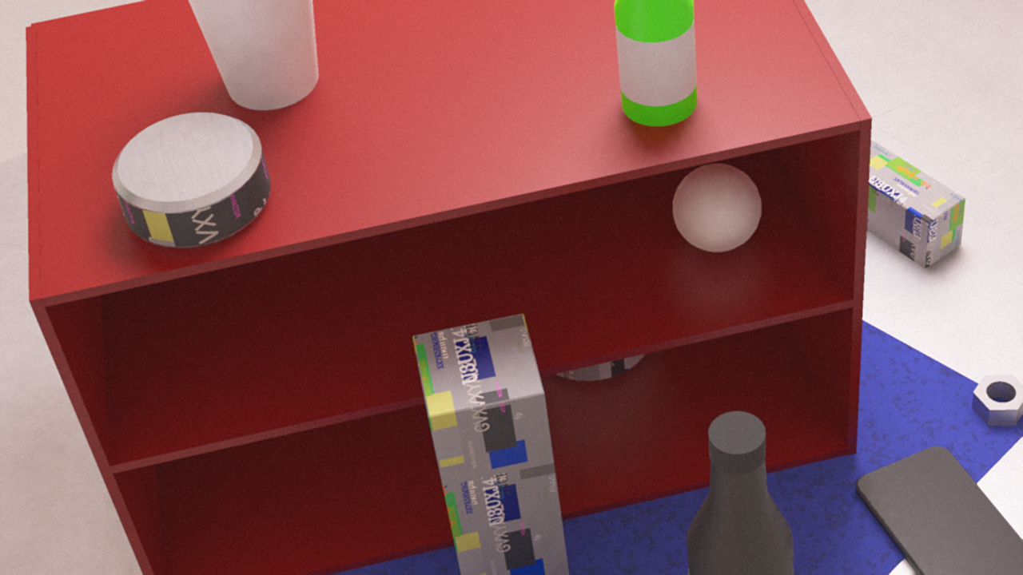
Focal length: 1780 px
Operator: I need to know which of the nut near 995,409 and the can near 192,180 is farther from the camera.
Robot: The nut
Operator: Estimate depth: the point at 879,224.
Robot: 135.8 cm
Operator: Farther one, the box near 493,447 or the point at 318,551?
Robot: The point at 318,551
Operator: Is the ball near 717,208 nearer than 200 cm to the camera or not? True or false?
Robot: True
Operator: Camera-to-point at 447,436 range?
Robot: 101.9 cm
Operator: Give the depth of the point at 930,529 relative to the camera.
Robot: 115.7 cm
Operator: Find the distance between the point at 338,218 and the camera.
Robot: 100.1 cm
